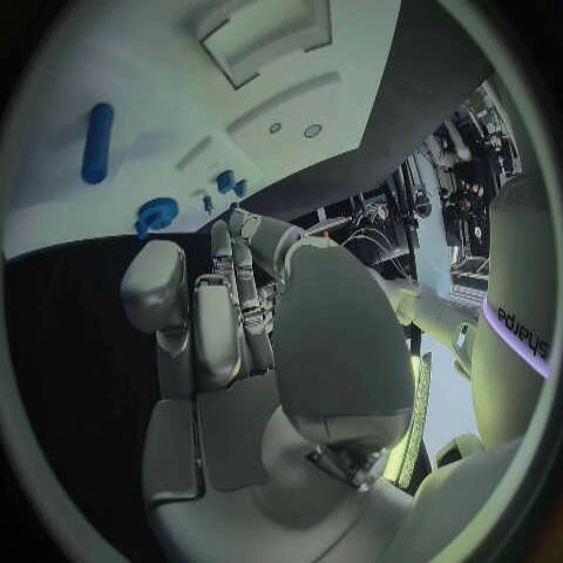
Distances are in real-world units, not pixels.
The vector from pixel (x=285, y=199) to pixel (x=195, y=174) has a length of 0.28 metres.
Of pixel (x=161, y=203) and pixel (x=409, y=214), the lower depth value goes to pixel (x=161, y=203).
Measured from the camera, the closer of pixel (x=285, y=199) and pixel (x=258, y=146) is pixel (x=258, y=146).
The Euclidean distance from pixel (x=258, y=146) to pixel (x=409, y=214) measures 0.63 metres.
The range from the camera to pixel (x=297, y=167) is 0.25 metres.
